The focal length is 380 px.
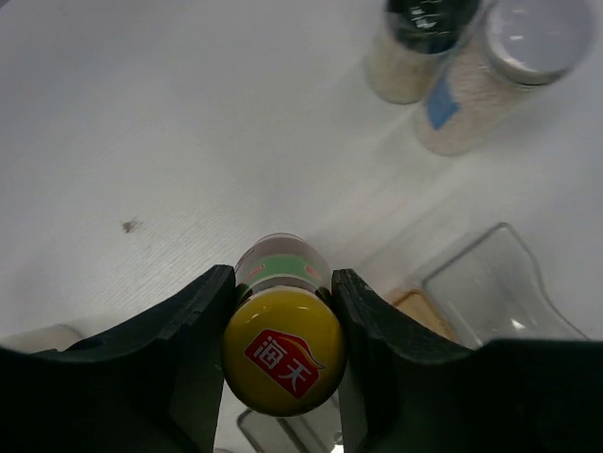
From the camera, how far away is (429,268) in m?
0.332

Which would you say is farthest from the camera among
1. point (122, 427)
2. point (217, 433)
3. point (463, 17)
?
point (217, 433)

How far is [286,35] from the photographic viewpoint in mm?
356

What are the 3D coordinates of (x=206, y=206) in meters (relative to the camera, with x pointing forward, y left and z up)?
(0.342, 0.087, 0.018)

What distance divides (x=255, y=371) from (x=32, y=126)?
381 millimetres

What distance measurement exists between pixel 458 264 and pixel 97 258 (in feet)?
1.076

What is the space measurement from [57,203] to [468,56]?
1.178 feet

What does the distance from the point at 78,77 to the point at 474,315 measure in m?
0.430

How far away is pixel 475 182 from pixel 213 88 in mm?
256

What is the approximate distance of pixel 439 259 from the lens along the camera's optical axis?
0.333 meters

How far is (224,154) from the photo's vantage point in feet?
1.136

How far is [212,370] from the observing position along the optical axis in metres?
0.112

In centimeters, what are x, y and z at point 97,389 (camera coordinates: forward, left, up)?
(4.9, 2.7, -2.2)

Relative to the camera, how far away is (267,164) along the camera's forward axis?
0.344 meters

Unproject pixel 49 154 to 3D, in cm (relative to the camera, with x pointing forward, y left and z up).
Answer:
(35.0, 24.0, 6.8)

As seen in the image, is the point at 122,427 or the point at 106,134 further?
the point at 106,134

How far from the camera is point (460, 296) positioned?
1.081 feet

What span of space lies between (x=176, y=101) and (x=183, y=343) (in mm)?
318

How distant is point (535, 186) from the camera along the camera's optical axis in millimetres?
337

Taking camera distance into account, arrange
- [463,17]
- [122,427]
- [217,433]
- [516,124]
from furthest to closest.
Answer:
1. [516,124]
2. [217,433]
3. [463,17]
4. [122,427]

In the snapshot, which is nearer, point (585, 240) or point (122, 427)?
point (122, 427)

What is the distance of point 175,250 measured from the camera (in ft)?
1.111
